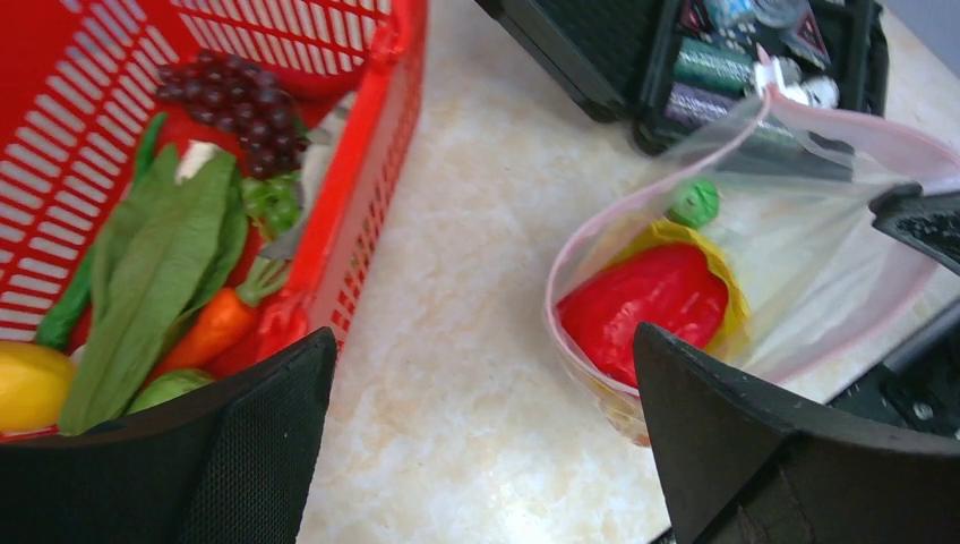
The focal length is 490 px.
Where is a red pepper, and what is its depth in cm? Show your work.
Position in the image: (661, 289)
Endpoints: (582, 350), (712, 274)
Size in the image = √((712 - 582)² + (350 - 274)²) = 151 px
True size ≈ 7.9 cm
Distance from the camera = focal length × true size / size in the image = 490 × 7.9 / 151 = 25.6 cm
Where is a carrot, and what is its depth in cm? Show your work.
Position in the image: (228, 316)
Endpoints: (202, 310), (235, 343)
Size in the image = √((235 - 202)² + (343 - 310)²) = 47 px
True size ≈ 3.8 cm
Distance from the camera = focal length × true size / size in the image = 490 × 3.8 / 47 = 39.6 cm
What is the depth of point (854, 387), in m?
0.46
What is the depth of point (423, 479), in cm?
42.2
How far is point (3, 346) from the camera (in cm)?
35.8
